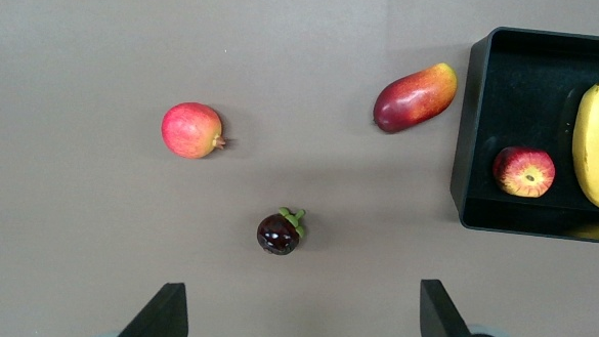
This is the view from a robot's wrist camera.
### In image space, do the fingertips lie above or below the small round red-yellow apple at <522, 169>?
Below

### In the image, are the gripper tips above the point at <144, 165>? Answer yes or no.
No

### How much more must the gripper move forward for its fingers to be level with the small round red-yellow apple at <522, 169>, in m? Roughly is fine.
0.34 metres

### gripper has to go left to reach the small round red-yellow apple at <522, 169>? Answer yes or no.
No

